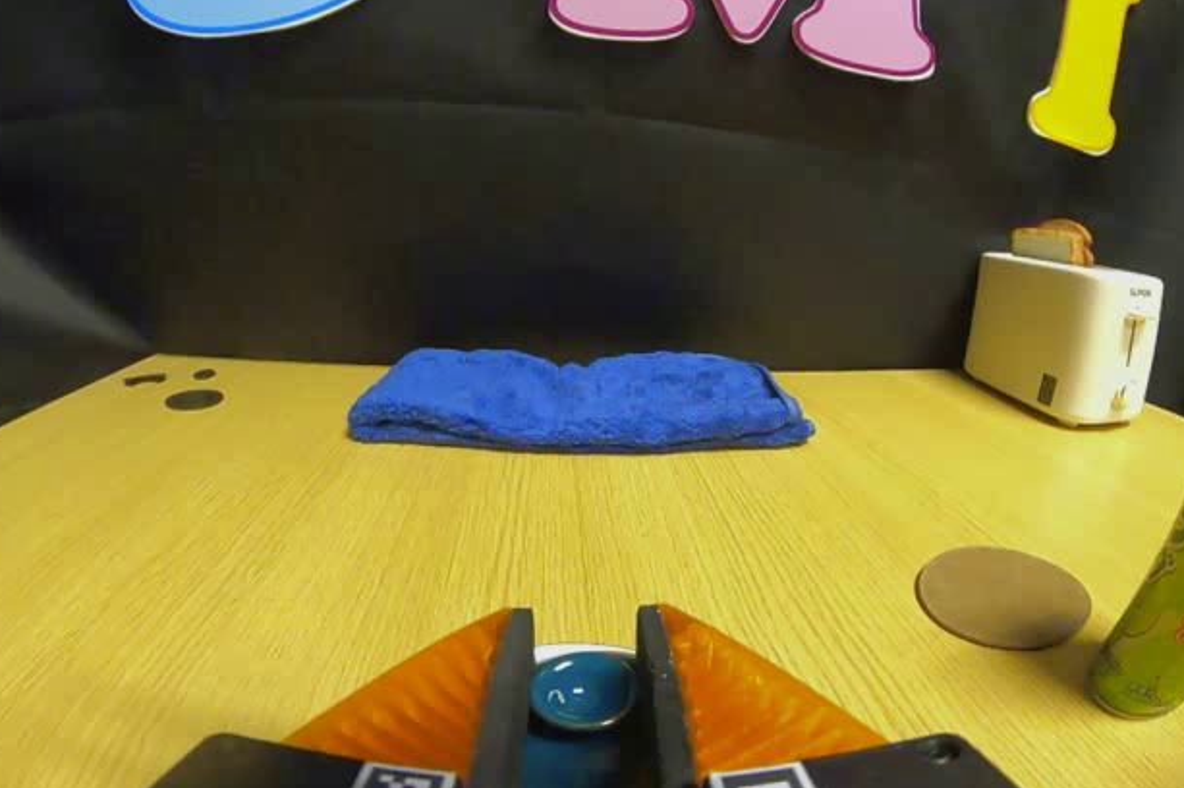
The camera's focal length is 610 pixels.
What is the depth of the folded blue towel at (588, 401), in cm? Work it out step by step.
Physical size ≈ 32.7 cm
Edge pixels: (358, 398), (798, 405)
Size in the image = √((798 - 358)² + (405 - 398)²) = 440 px
Distance = focal length · physical size / size in the image = 610 · 32.7 / 440 = 45.3 cm
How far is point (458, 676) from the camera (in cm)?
10.3
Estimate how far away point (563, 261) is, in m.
0.521
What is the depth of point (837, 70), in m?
0.461
